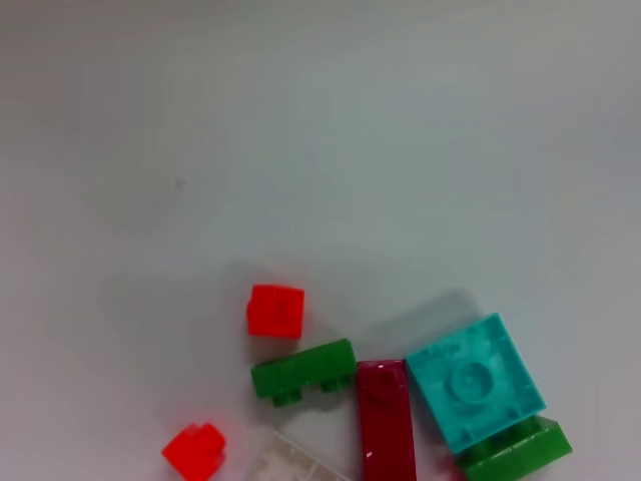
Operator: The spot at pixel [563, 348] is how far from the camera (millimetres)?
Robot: Close to 198 millimetres.
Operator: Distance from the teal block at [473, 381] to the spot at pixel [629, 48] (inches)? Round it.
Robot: Somewhere around 5 inches.
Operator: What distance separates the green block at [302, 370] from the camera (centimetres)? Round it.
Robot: Roughly 18 centimetres from the viewpoint.
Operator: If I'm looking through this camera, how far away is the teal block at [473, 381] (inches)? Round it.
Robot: Around 7 inches.
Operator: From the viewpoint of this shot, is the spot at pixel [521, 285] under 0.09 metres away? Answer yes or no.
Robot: no
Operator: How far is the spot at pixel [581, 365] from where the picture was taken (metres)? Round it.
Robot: Maybe 0.20 metres.
